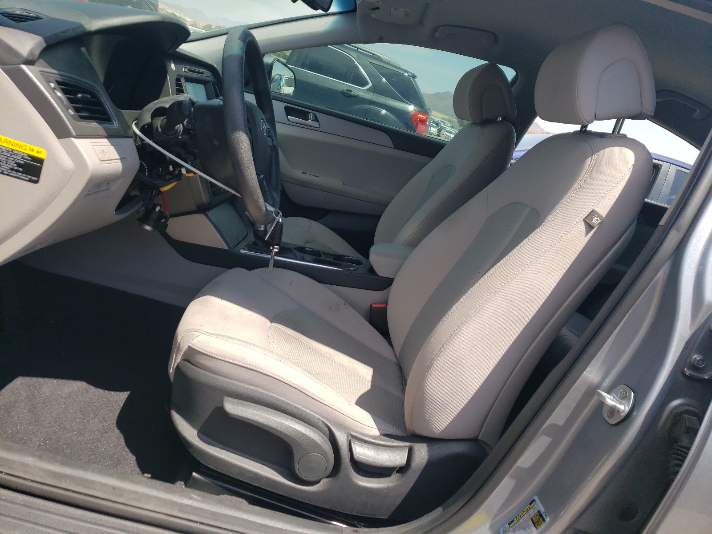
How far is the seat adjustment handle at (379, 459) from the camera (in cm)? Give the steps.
Edge pixels: (352, 453), (406, 462)
Physical size ≈ 10.3 cm
Apparent size = √((406 − 352)² + (462 − 453)²) = 55 px
Focal length ≈ 530 px
Depth = focal length × physical size / apparent size = 530 × 10.3 / 55 = 99.3 cm
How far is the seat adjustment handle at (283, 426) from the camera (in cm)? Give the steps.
Edge pixels: (224, 396), (319, 480)
Physical size ≈ 23.3 cm
Apparent size = √((319 − 224)² + (480 − 396)²) = 127 px
Depth = focal length × physical size / apparent size = 530 × 23.3 / 127 = 97.2 cm
